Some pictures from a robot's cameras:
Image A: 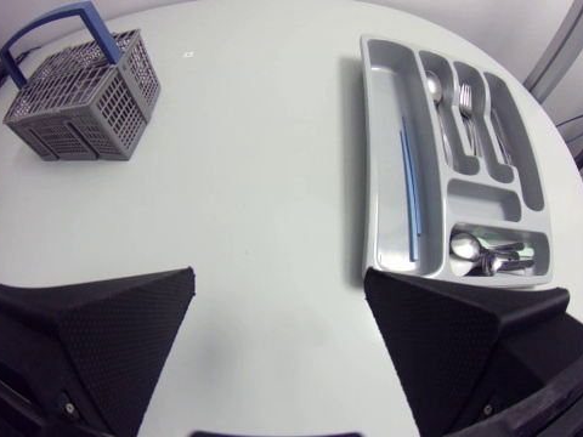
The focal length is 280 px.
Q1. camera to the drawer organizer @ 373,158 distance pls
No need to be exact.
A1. Around 11 inches.

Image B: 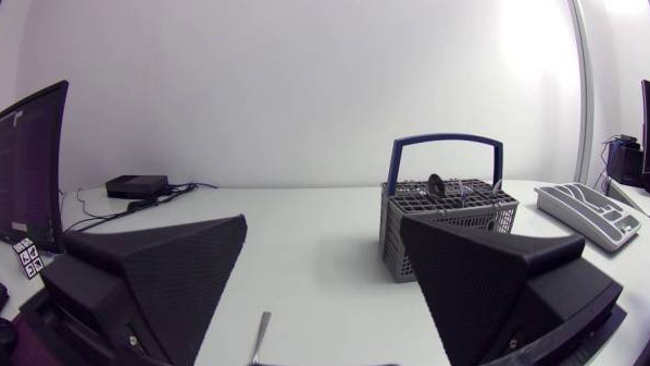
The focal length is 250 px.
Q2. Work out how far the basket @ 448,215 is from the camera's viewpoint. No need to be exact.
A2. The camera is 12 inches from the basket @ 448,215.

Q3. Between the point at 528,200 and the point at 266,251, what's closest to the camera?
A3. The point at 266,251 is nearer the lens.

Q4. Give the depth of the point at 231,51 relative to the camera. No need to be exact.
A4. The depth is 27 inches.

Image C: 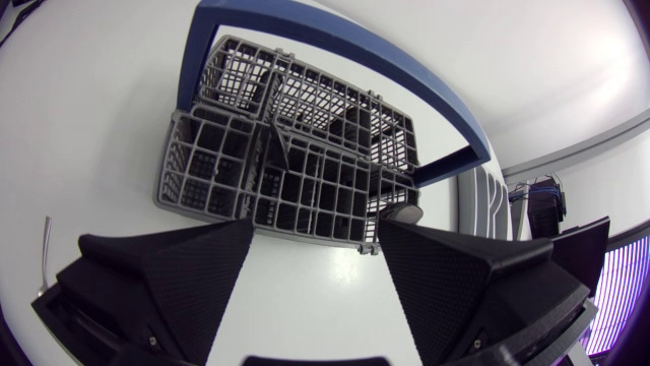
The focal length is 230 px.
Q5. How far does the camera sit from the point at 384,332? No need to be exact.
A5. I'd say 8 inches.

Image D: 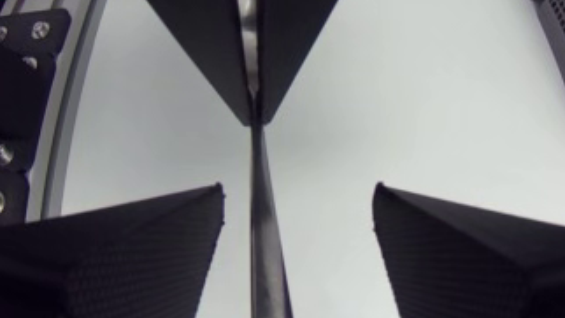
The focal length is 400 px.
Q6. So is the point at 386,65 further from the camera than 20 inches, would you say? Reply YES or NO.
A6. NO.

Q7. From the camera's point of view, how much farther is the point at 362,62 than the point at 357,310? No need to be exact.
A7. 2 inches more distance.

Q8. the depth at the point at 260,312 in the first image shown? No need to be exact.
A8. The camera is 10 inches from the point at 260,312 in the first image shown.

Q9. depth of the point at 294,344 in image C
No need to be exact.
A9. Somewhere near 8 inches.

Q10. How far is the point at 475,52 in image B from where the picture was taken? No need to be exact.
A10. Looks like 28 inches.

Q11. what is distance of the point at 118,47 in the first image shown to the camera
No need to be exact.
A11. Somewhere near 9 inches.

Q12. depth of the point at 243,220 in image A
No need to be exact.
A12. The camera is 12 inches from the point at 243,220 in image A.

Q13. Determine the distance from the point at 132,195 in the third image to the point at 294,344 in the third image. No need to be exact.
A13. They're about 12 inches apart.

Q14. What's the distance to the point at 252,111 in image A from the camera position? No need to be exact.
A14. Around 14 inches.

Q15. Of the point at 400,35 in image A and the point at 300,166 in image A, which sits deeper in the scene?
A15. My answer is the point at 400,35 in image A.

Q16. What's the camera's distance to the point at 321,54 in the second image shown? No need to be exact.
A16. I'd say 27 inches.

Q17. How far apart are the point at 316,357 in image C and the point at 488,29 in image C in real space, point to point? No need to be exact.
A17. They're about 34 inches apart.

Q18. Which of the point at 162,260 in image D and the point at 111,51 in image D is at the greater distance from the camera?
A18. I'd go with the point at 111,51 in image D.

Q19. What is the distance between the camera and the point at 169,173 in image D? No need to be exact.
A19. Approximately 10 inches.

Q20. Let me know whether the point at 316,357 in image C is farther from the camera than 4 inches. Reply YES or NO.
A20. YES.

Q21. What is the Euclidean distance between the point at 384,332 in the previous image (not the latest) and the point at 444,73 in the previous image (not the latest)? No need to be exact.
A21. The distance is about 33 inches.

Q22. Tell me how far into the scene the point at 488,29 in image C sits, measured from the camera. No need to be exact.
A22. 19 inches, roughly.

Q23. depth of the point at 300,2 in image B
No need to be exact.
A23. Estimated at 25 inches.

